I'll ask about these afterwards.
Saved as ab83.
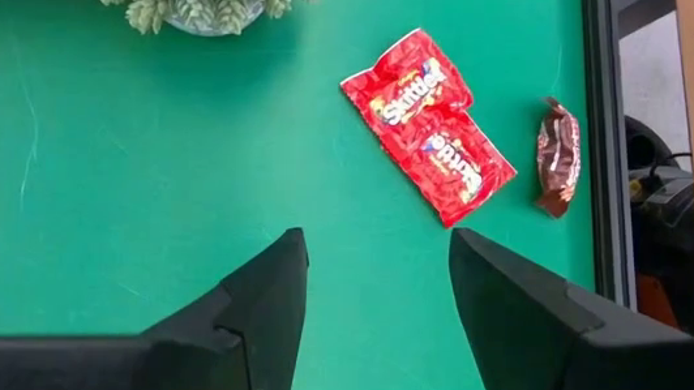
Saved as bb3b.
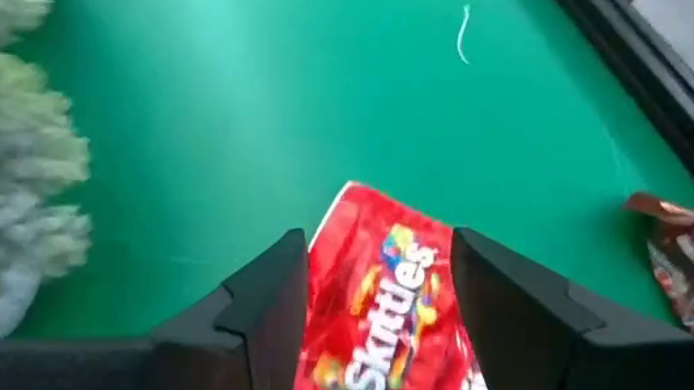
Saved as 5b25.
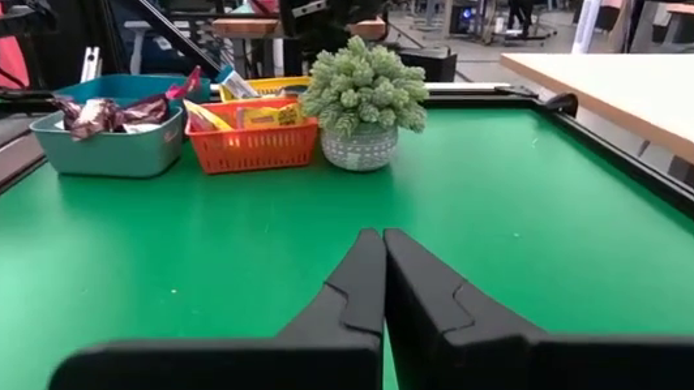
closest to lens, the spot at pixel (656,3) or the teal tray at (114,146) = teal tray at (114,146)
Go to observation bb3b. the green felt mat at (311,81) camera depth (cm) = 21
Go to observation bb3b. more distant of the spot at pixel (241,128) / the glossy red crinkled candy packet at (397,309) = spot at pixel (241,128)
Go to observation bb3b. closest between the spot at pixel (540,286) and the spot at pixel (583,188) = spot at pixel (540,286)
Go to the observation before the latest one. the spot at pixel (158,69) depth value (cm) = 20
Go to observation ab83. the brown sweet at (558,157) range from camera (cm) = 33
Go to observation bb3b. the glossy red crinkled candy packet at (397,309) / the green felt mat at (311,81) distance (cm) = 12
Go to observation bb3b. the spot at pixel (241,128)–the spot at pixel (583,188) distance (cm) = 16
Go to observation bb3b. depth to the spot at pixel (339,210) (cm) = 17
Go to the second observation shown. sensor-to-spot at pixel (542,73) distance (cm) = 22
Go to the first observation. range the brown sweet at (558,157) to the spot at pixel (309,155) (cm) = 19
